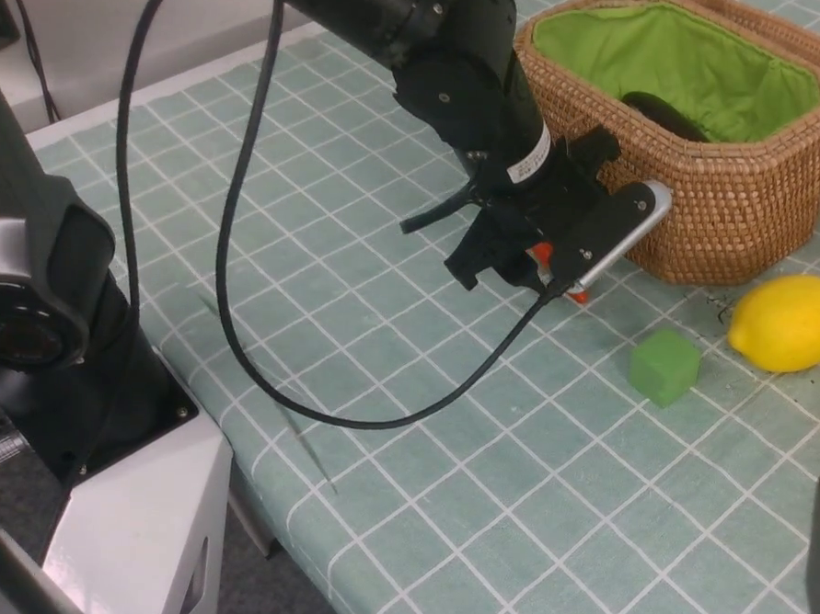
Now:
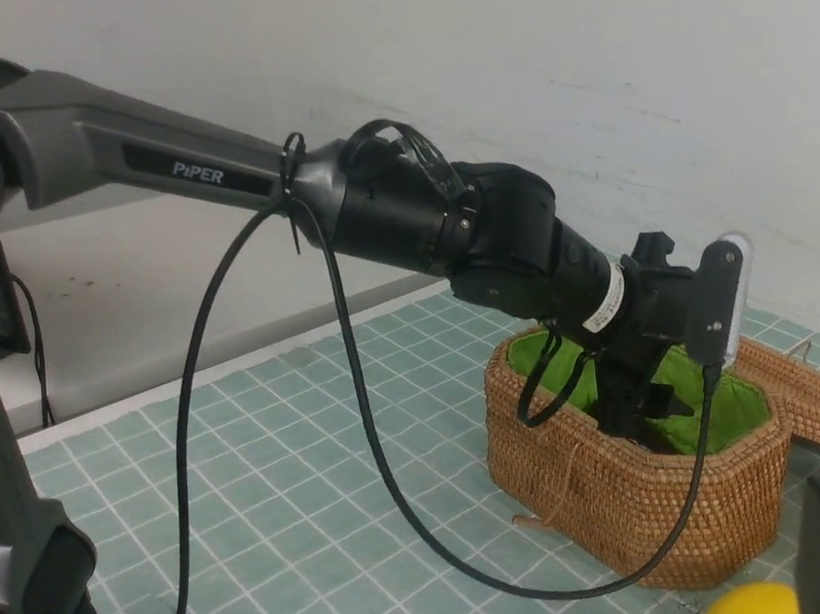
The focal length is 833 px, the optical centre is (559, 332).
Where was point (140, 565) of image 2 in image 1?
[165, 258]
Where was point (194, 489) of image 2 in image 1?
[212, 184]
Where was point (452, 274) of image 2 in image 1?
moved
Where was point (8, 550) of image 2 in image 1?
[22, 222]
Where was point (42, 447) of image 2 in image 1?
[52, 142]
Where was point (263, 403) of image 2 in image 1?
[274, 98]
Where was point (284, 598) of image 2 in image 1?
[314, 290]
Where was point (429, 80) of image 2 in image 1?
out of view
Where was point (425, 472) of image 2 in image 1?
[448, 171]
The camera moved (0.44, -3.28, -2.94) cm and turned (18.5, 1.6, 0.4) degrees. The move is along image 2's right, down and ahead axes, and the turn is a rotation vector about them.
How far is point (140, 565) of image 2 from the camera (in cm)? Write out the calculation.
Match in image 1: (165, 258)
Lens distortion: small
Corrected for the turn = (165, 258) rotated by (-18.5, -1.6, -0.4) degrees = (126, 535)
Parallax in y = 535 − 565 = -30 px
Pixels from centre = 535 − 332 = 203 px
Depth = (focal length × move down − pixels from centre × move ahead) ÷ parallax = (833 × (-3.28) − 203 × (-2.94)) ÷ (-30) = (-2732.24 − (-596.82)) ÷ (-30) = -2135.42 ÷ (-30) = 71.2 cm
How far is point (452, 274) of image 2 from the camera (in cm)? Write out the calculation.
Match in image 1: it moved, so can't triangulate
Estimated depth ≈ 44.6 cm
